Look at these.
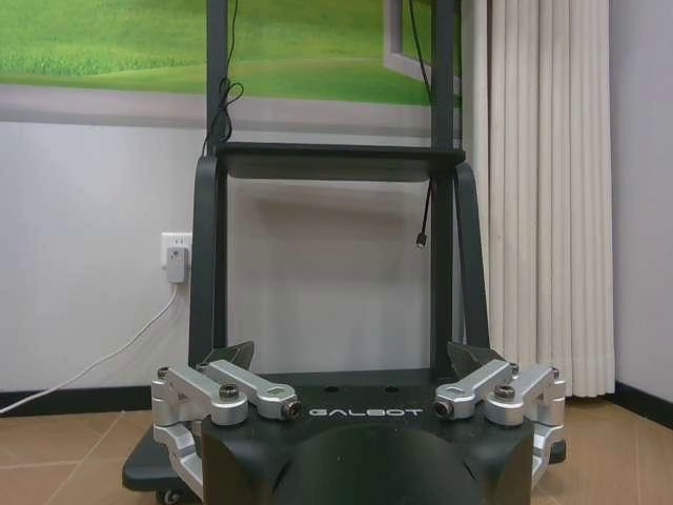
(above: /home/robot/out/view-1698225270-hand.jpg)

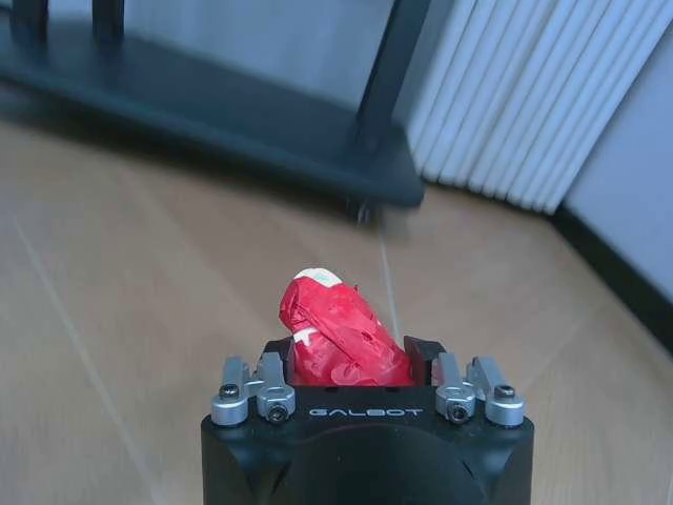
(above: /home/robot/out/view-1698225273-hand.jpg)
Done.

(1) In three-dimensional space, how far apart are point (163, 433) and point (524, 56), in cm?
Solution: 81.8 centimeters
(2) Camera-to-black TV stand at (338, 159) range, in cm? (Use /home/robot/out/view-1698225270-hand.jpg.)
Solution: 78.7 centimeters
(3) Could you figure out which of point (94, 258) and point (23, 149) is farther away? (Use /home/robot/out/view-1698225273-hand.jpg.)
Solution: point (23, 149)
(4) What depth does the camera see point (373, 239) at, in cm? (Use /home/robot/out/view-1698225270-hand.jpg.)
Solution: 109.3 centimeters
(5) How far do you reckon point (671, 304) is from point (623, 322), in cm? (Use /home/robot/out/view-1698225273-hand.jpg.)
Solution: 6.8 centimeters
